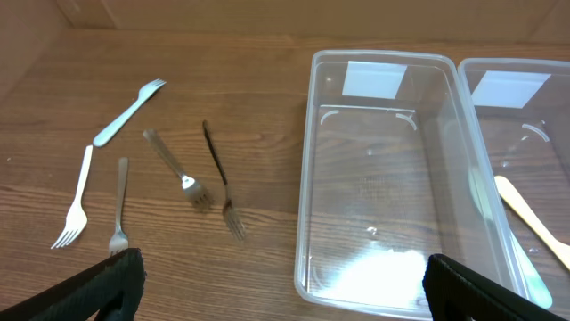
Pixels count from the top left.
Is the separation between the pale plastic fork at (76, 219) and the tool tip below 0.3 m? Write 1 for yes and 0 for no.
0
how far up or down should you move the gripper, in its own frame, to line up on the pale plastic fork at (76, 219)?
down by 0.162 m
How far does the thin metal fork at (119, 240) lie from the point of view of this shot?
approximately 0.362 m
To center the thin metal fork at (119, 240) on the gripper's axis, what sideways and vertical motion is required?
left by 0.209 m; down by 0.176 m
